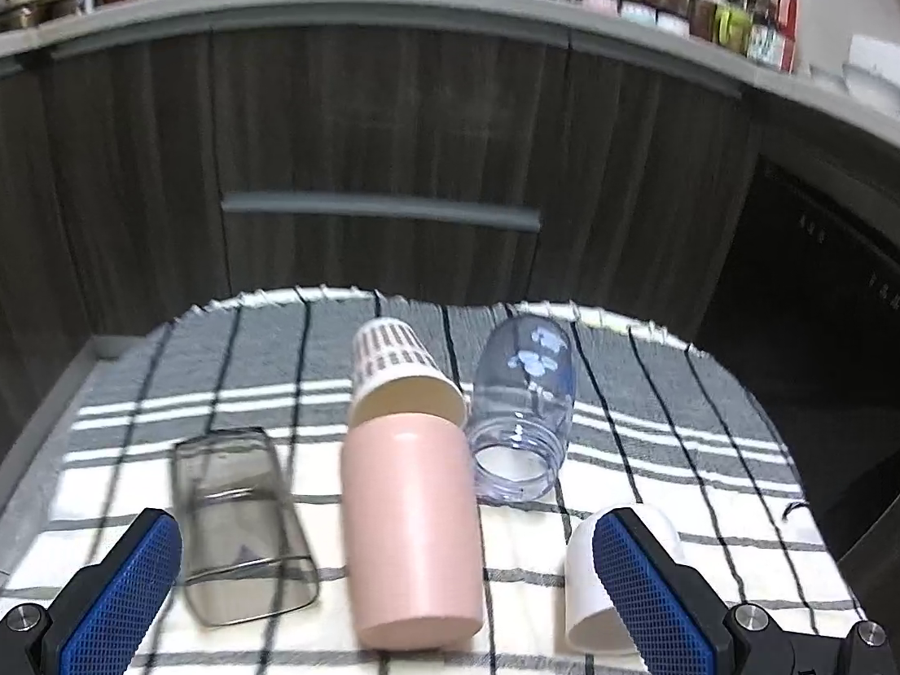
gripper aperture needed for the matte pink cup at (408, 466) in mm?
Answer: around 65 mm
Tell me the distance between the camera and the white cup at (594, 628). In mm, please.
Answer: around 203 mm
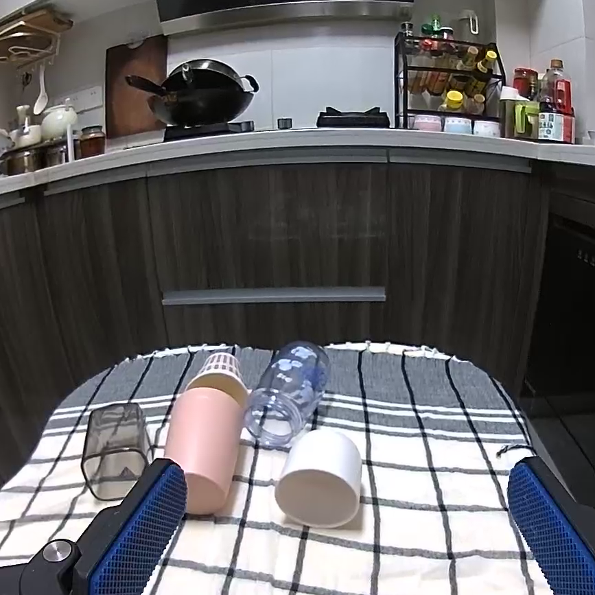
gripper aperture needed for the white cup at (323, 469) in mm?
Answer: around 62 mm
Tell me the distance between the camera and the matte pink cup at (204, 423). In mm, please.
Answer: around 361 mm
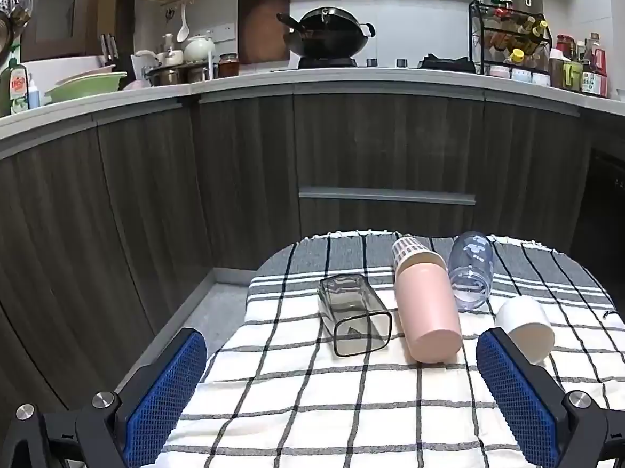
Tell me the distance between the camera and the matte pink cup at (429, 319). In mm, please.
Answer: around 329 mm
